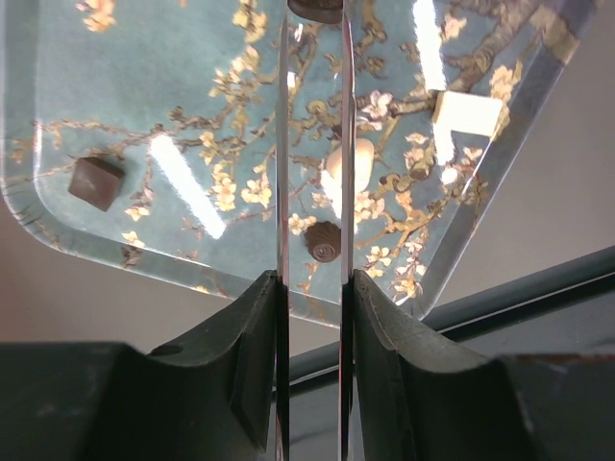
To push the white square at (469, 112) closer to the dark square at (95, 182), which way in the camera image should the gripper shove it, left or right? left
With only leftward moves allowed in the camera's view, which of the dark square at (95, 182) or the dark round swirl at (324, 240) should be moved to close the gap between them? the dark round swirl
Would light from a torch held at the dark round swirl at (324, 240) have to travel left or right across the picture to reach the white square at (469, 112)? right
